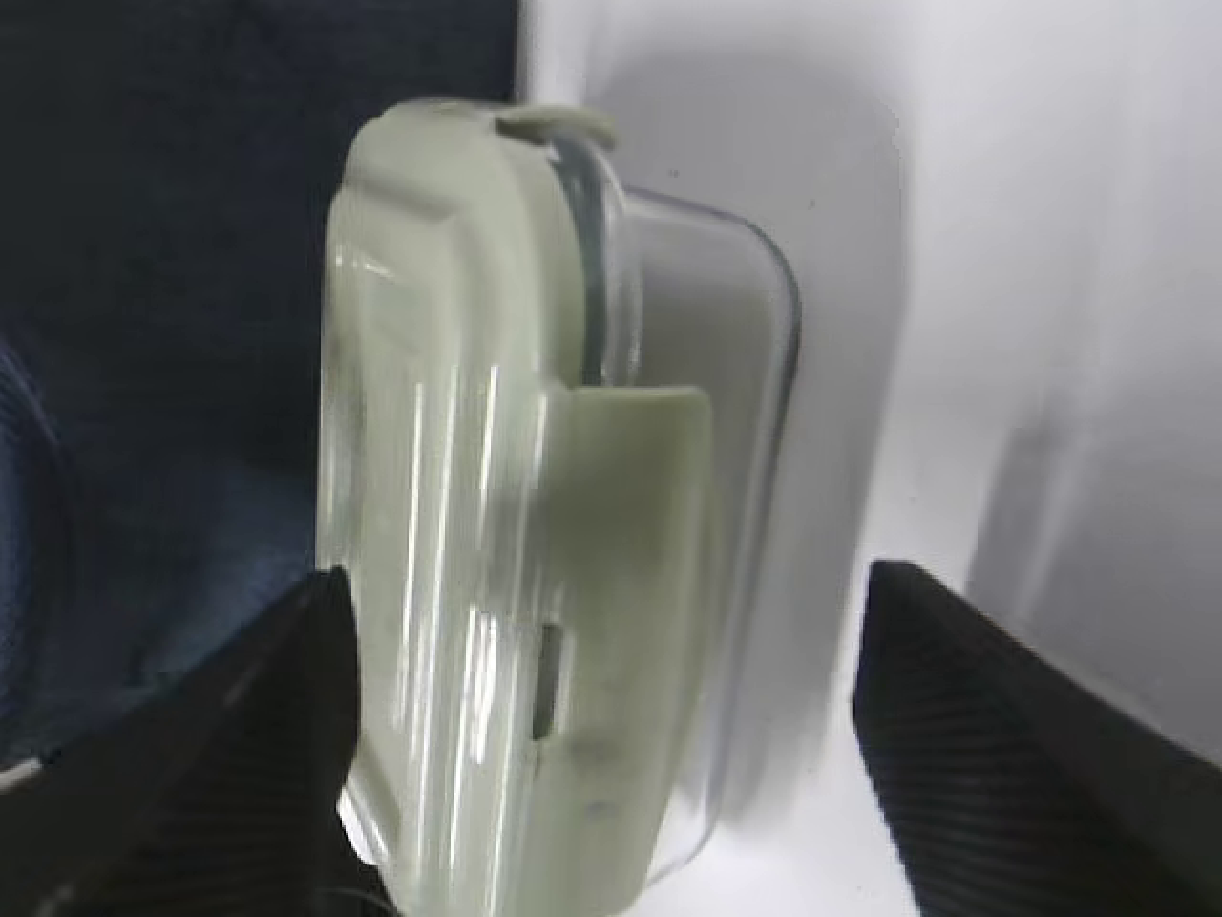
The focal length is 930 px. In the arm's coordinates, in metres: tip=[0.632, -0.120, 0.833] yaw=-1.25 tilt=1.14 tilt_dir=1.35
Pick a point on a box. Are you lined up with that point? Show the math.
Box: at (499, 383)
Where the gripper would land if it went straight down: (606, 620)
Offset right in the picture ≈ -0.003 m
Offset up in the picture ≈ 0.030 m
Picture right, in the arm's axes = (cos(yaw), sin(yaw)) = (cos(-1.25), sin(-1.25)) = (0.315, -0.949)
Picture up, in the arm's axes = (-sin(yaw), cos(yaw)) = (0.949, 0.315)
Move = offset right · picture right + offset up · picture up = -0.003 · (0.315, -0.949) + 0.030 · (0.949, 0.315) = (0.028, 0.012) m
Goal = tip + move = (0.632, -0.120) + (0.028, 0.012) = (0.660, -0.108) m
Distance to move = √(0.028² + 0.012²) = 0.030 m
Lined up (within 0.02 m)? 0.030 ≥ 0.02, so no
